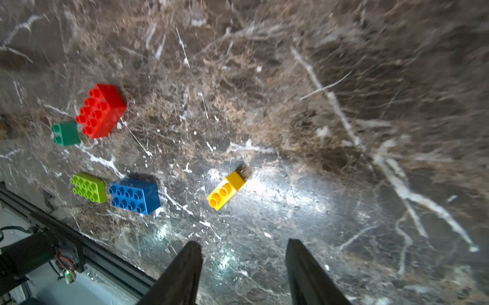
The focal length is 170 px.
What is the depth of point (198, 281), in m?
0.092
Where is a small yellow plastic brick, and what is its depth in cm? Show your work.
Pixel: (230, 185)
Endpoints: (210, 205), (239, 176)
Size in pixels = √((239 − 210)² + (205 − 176)²) = 41 px
Physical size ≈ 3.7 cm
Distance from the camera = focal length × physical size ÷ size in pixels = 170 × 3.7 ÷ 41 = 15.3 cm
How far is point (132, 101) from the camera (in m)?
0.203
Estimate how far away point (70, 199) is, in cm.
32.3
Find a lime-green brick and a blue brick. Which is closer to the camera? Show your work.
Lime-green brick: at (89, 185), depth ≈ 26.4 cm
Blue brick: at (135, 194), depth ≈ 20.2 cm
Comparison: 20.2 < 26.4
Answer: blue brick
